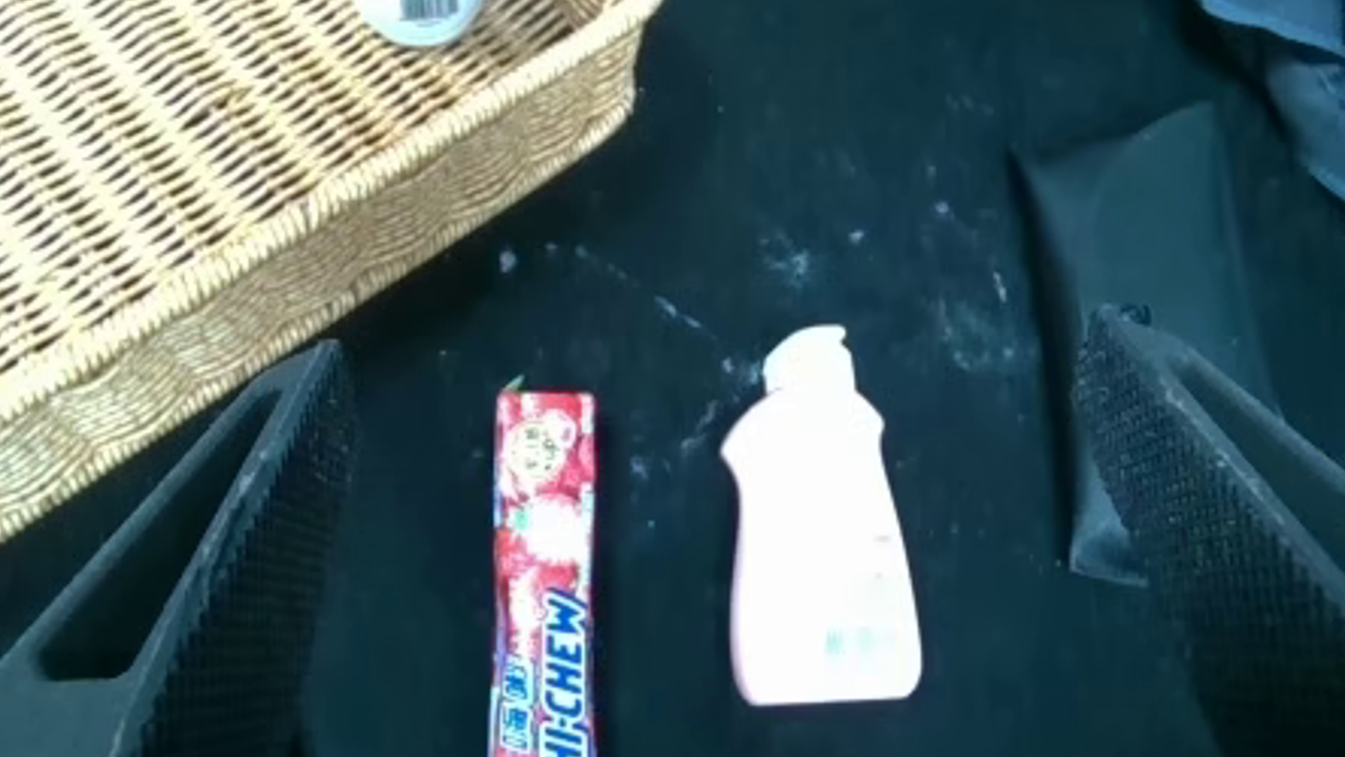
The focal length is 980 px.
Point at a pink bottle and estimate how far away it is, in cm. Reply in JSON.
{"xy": [825, 643], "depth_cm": 27.5}
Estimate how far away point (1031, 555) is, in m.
0.32
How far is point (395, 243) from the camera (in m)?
0.30
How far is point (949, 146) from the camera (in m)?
0.37
